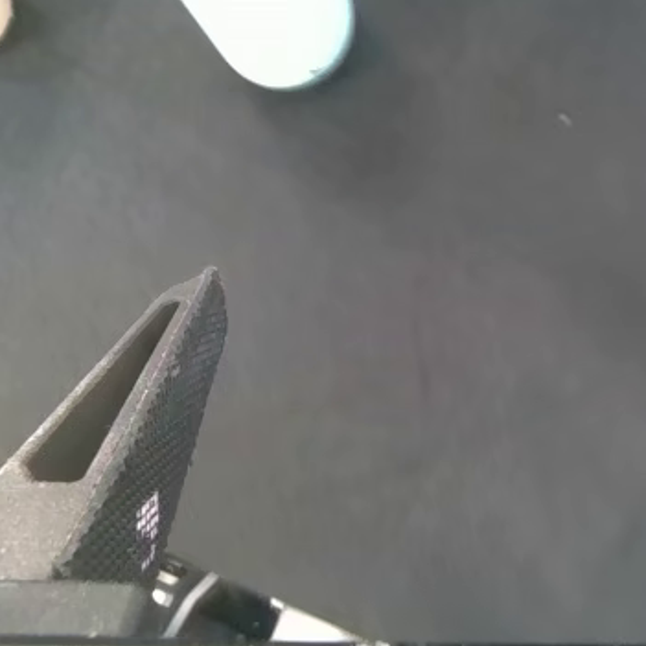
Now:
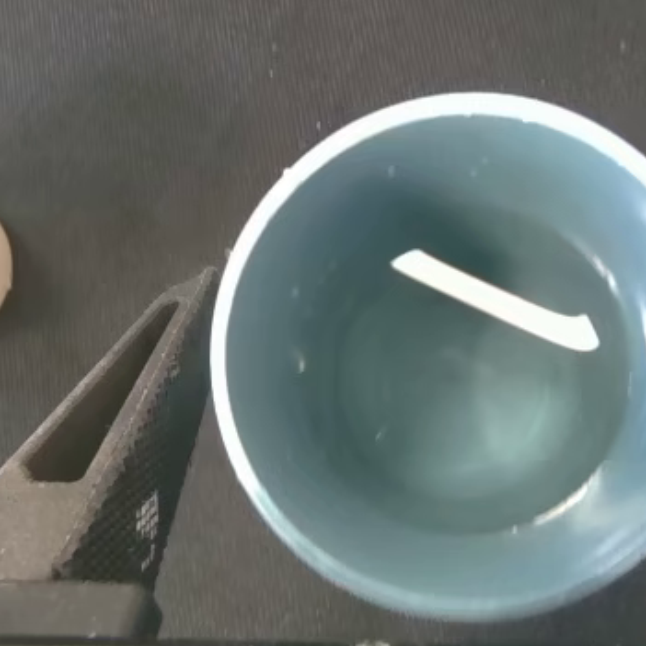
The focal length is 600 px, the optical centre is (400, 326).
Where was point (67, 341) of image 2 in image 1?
[51, 49]
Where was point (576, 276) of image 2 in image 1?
out of view
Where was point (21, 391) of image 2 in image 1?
[26, 81]
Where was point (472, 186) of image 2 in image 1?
out of view
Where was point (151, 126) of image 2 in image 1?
out of view
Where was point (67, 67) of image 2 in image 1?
out of view
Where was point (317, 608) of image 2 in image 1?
[216, 179]
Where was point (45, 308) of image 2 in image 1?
[35, 31]
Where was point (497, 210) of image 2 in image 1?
out of view
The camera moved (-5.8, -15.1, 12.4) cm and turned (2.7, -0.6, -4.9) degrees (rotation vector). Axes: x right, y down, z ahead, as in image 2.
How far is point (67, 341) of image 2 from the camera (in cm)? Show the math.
Match in image 1: (51, 49)
Lens distortion: small
With the camera's turn undone = (51, 49) rotated by (-2.7, 0.6, 4.9) degrees = (90, 57)
Parallax in y = 57 - 341 = -284 px
Pixels from centre = 57 - 326 = -269 px
Depth = (focal length * move down - pixels from centre * move ahead) / parallax = (600 * (-15.1) - (-269) * 12.4) / (-284) = (-9060 - (-3335.6)) / (-284) = -5724.4 / (-284) = 20.2 cm
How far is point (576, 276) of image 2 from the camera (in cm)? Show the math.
Match in image 1: out of view, so can't triangulate
Estimated depth ≈ 11.1 cm
